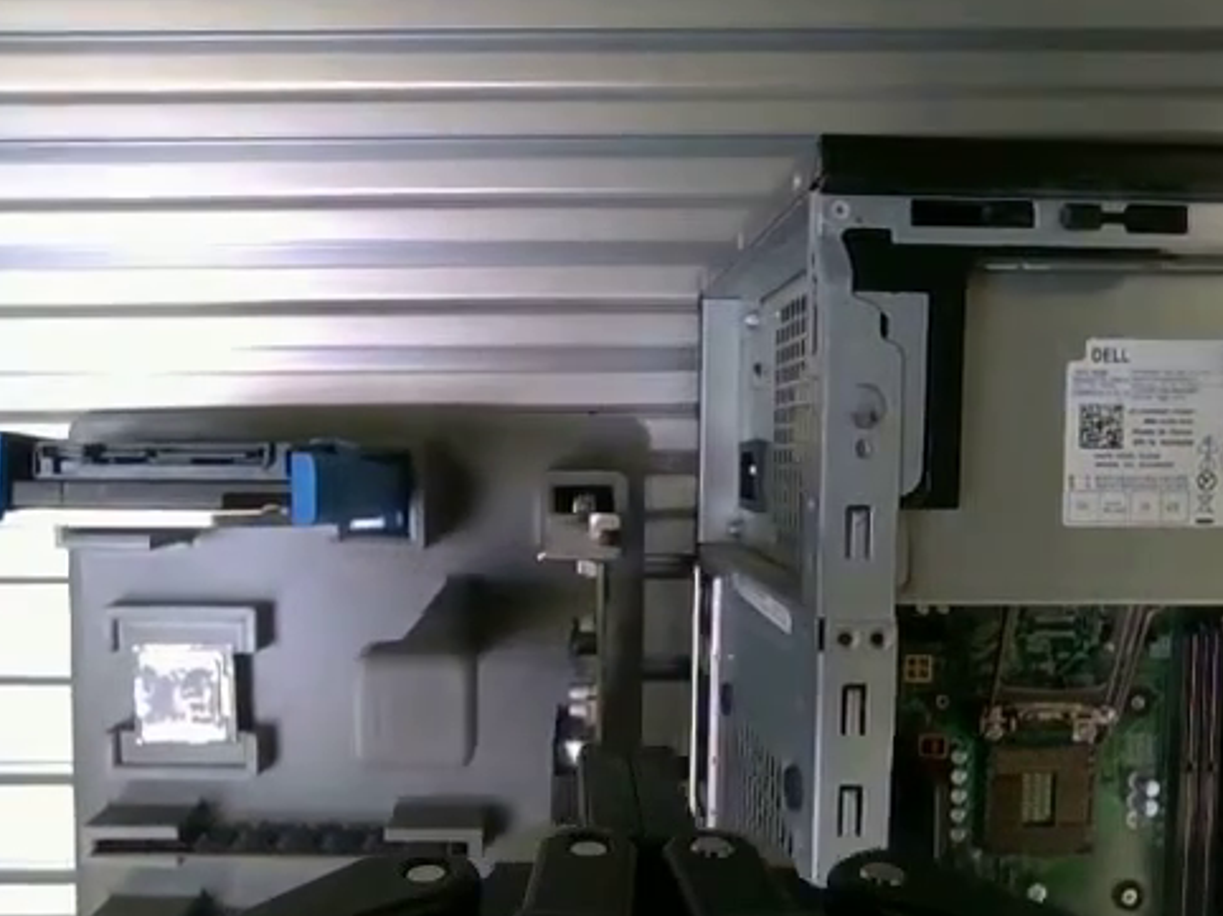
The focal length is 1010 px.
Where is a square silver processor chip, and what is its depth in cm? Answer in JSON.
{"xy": [181, 681], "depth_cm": 36.5}
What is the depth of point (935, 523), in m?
0.227
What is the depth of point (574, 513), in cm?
32.3
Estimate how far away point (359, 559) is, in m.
0.374
